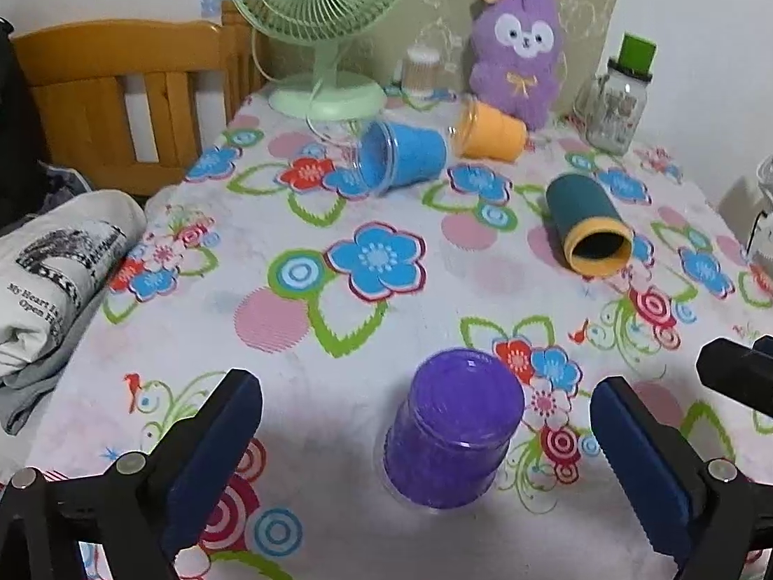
Towing the purple plastic cup at (451, 431) and the blue cup at (397, 155) away from the lens together, is the purple plastic cup at (451, 431) the trailing one?
yes
A caption banner slides in from one edge of the photo. From which edge, top or bottom, must it come to cover the purple plastic cup at (451, 431) before the orange cup at (482, 133)?
bottom
If you flipped this picture across its horizontal axis, on which side of the blue cup at (397, 155) would the purple plush at (517, 38) be: left or right?
right
With y measured downward from the top of the image, whose center has the higher y number, the purple plastic cup at (451, 431) or the blue cup at (397, 155)?
the purple plastic cup
Suppose the robot spins its wrist half a turn around the camera's viewing axis. Would the blue cup at (397, 155) then appear left or right of the purple plush at (517, 38)?
right
